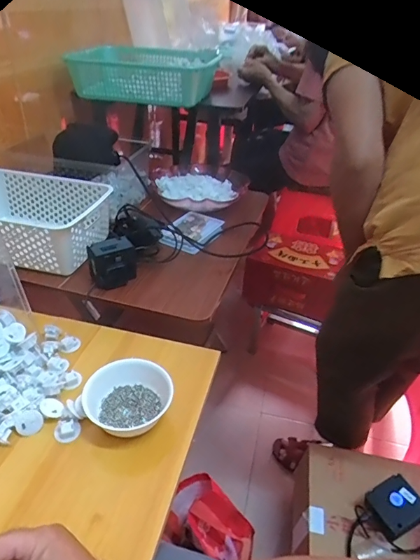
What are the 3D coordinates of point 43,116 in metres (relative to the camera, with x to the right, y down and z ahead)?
(-0.424, -0.415, 1.043)

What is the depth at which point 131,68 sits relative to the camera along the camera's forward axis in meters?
1.026

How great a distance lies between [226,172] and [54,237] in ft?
1.912

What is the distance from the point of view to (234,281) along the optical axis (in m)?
1.781

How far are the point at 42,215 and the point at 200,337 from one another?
57.6 cm

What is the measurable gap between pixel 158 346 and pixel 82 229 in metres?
0.265

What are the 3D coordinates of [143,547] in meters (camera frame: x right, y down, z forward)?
(-0.070, 0.282, 0.434)

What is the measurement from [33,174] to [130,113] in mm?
486

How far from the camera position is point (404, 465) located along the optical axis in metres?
0.810

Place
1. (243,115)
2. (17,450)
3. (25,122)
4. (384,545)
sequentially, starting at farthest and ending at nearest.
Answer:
(243,115) > (25,122) > (384,545) > (17,450)

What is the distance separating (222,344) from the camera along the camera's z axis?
133.6 cm

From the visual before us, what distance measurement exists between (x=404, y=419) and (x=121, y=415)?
815 millimetres

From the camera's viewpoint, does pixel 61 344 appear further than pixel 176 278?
No

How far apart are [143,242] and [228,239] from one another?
212 millimetres

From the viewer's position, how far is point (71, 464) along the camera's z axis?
0.507 metres

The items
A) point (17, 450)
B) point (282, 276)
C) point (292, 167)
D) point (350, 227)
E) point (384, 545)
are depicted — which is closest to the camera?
point (17, 450)

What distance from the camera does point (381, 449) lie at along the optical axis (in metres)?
1.121

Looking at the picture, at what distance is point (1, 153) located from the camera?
915 millimetres

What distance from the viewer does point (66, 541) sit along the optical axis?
0.379 metres

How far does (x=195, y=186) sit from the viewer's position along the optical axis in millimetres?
1025

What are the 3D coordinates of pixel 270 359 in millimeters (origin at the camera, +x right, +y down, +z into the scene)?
(202, 265, 1371)

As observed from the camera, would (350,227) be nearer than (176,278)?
Yes

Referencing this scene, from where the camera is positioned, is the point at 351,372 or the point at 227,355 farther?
the point at 227,355
